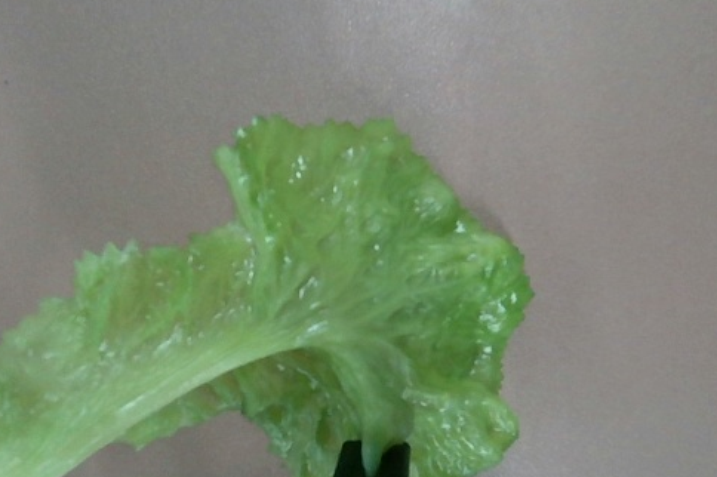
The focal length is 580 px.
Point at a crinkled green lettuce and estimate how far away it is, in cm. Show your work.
Pixel: (354, 307)
Edges: (3, 338), (530, 295)
Apparent size = sqrt((530 - 3)^2 + (338 - 295)^2) = 529 px
Physical size: about 12.9 cm
Distance from the camera = focal length * physical size / apparent size = 580 * 12.9 / 529 = 14.1 cm
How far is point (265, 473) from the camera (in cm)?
20.4
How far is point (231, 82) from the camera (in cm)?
18.1
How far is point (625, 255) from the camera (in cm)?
19.8
